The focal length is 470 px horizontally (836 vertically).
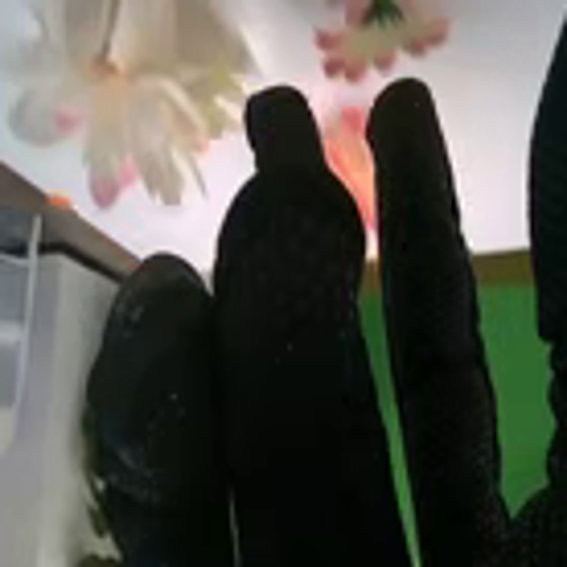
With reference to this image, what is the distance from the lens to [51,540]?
2.677 meters

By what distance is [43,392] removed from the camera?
2.729m

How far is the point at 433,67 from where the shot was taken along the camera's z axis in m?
0.162

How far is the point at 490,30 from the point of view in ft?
0.483

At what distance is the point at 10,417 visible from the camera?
2610mm

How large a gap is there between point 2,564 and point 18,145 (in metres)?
2.916

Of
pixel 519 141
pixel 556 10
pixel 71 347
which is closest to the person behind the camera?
pixel 556 10

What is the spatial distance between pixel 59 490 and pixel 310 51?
115.55 inches

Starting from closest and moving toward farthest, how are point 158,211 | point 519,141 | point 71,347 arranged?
point 519,141
point 158,211
point 71,347

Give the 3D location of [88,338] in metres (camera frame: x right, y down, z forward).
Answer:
(-1.139, 0.192, 2.914)

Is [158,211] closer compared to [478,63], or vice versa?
[478,63]

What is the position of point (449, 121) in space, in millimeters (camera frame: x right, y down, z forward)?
(67, -37, 183)

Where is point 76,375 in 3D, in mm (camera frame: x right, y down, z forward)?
(-1182, 307, 2842)

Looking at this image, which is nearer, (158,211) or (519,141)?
(519,141)

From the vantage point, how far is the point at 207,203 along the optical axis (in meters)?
0.259

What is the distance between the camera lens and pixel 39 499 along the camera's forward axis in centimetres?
264.5

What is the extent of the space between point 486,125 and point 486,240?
0.294 feet

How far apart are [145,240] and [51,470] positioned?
8.894 feet

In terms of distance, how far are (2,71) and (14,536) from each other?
2.911m

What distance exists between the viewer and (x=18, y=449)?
2.708 metres

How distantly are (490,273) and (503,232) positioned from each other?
0.167 ft

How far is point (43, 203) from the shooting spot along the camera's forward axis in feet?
0.897

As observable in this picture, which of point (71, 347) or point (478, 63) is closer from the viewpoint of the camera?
point (478, 63)
